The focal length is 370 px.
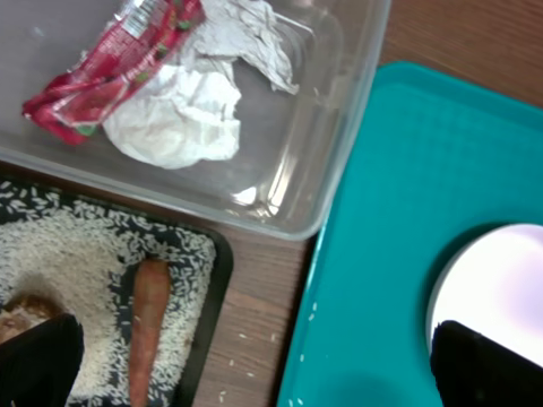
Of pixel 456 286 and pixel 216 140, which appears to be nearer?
pixel 216 140

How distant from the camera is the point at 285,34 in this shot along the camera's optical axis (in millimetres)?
300

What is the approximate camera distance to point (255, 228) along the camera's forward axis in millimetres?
206

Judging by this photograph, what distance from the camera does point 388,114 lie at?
0.332m

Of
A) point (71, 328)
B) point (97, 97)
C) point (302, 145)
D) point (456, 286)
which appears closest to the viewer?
point (71, 328)

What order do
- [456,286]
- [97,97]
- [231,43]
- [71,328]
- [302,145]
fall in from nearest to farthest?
1. [71,328]
2. [97,97]
3. [231,43]
4. [302,145]
5. [456,286]

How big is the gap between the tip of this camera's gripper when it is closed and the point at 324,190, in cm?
13.5

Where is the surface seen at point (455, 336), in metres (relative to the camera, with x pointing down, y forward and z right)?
(0.031, 0.087, 0.043)

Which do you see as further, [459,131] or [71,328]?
[459,131]

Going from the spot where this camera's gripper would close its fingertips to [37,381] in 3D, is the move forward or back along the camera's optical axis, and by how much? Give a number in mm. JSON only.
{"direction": "back", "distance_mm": 19}

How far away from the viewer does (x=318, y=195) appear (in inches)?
8.71

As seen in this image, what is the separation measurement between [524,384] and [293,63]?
0.922 ft

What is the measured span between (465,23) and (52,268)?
418 millimetres

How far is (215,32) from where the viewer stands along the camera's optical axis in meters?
0.260

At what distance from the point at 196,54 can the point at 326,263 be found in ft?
0.654

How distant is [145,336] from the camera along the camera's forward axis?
10.52 inches

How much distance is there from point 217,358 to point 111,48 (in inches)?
10.14

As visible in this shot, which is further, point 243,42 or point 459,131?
point 459,131

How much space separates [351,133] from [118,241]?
7.57 inches

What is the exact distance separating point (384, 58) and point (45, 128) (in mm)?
281

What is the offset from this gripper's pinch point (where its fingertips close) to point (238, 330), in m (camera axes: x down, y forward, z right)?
(0.074, 0.215, -0.024)

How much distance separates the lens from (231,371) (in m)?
0.310

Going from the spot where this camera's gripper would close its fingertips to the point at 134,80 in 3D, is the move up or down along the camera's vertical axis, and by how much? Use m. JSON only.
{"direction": "up", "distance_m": 0.115}

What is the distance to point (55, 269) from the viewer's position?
0.886ft

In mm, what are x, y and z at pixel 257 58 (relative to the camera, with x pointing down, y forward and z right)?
(-112, 283, -11)

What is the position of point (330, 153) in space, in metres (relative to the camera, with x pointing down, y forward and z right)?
(-0.031, 0.225, 0.036)

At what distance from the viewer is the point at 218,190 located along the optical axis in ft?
0.976
